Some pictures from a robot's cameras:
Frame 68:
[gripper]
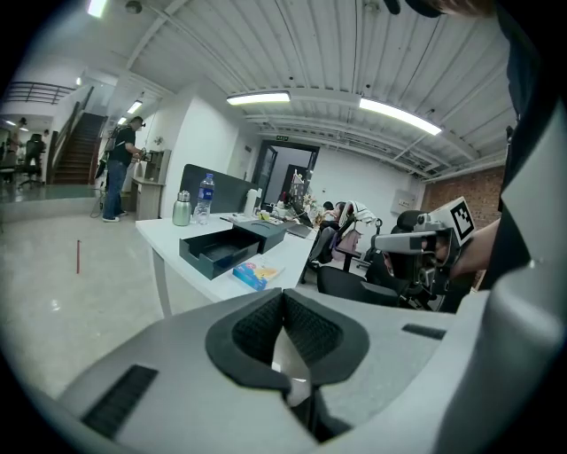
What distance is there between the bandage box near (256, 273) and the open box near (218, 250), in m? 0.16 m
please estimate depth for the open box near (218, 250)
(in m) 0.39 m
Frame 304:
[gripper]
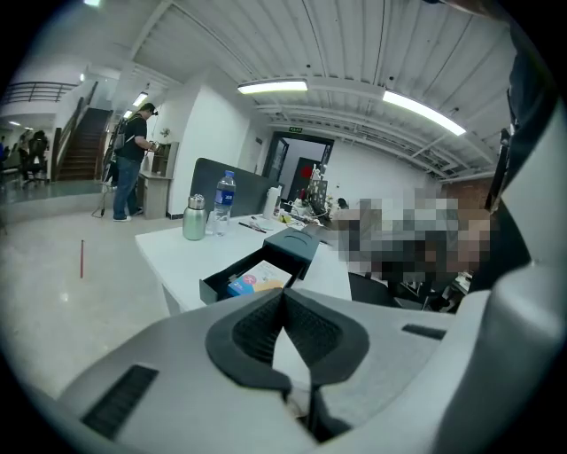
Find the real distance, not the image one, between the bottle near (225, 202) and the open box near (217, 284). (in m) 0.27 m
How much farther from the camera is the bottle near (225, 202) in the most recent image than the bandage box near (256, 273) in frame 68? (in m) 0.11 m
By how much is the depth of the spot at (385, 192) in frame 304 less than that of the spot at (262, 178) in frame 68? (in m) 1.19 m
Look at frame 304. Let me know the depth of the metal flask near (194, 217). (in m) 0.35 m
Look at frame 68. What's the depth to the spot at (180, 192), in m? 0.44 m
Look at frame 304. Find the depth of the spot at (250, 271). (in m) 0.29 m
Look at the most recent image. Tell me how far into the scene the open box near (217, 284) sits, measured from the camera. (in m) 0.23 m
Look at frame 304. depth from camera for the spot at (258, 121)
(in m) 2.90 m
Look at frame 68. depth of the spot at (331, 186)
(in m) 3.52 m
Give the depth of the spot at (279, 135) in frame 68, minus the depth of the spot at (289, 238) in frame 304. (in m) 2.84 m
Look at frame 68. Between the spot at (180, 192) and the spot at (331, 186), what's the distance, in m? 3.63 m
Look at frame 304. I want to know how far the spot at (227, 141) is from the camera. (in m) 2.38 m
